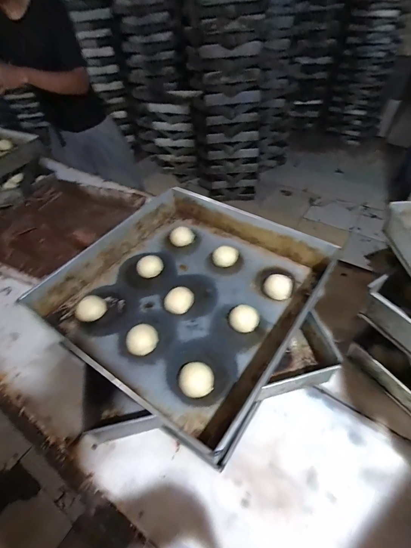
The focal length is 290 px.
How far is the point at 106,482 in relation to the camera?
1.598ft

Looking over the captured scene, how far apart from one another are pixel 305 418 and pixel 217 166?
212.6cm

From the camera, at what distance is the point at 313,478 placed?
0.475 meters

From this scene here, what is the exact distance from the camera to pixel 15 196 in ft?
3.185

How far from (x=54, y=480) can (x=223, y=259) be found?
4.198 feet

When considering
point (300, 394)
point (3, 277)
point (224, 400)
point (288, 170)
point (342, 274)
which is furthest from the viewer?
point (288, 170)

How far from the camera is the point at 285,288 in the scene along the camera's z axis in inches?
21.50

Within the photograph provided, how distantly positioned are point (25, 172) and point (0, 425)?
1.166 meters

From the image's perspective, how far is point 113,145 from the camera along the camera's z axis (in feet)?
5.010

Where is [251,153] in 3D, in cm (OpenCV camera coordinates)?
(34.2, -89.1, 217.8)

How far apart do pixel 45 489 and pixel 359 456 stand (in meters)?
1.300

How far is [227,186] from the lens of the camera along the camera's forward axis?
242.8cm

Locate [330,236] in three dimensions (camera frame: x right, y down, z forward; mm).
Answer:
(960, -292, 2269)

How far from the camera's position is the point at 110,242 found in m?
0.607

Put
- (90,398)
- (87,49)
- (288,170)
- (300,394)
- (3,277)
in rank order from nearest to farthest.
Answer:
1. (90,398)
2. (300,394)
3. (3,277)
4. (87,49)
5. (288,170)

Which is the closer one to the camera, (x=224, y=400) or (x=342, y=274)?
(x=224, y=400)

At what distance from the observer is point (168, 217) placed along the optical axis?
72.7 centimetres

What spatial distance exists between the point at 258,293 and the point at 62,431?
45.2cm

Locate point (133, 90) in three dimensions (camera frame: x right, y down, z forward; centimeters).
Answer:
(-60.6, -153.4, 247.3)

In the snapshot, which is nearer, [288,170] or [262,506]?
[262,506]

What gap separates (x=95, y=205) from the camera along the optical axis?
0.970 m

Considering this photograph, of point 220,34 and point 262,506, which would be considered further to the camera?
point 220,34

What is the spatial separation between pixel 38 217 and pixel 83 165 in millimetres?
679
